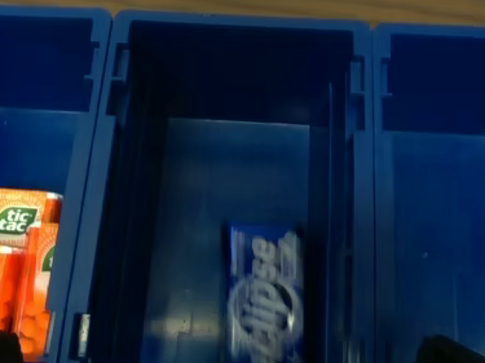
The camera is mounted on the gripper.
Input: Left or right of the gripper: the blue gum pack seen at (261,308)?
Output: right
Input: how much further forward from the gripper tips to the blue gum pack seen at (261,308)
Answer in m. Digits only.
Output: 0.068
